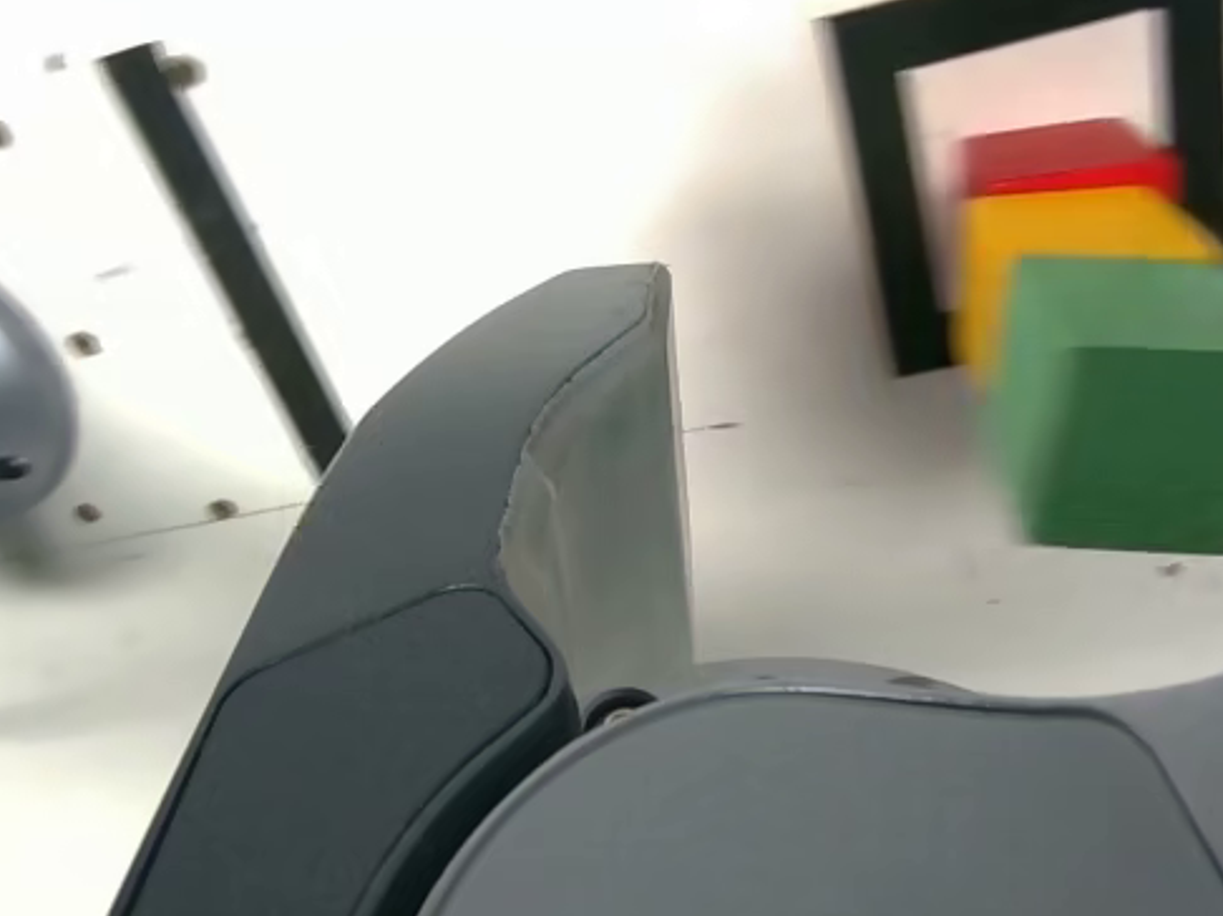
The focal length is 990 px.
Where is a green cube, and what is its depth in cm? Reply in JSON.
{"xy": [1138, 401], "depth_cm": 16.1}
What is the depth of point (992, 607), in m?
0.33
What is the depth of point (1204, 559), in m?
0.32
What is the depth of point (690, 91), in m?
0.26
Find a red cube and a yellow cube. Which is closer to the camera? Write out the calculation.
Red cube: pixel (1070, 154), depth ≈ 23.1 cm
Yellow cube: pixel (1063, 240), depth ≈ 19.9 cm
Compare the depths: 19.9 < 23.1
Closer: yellow cube
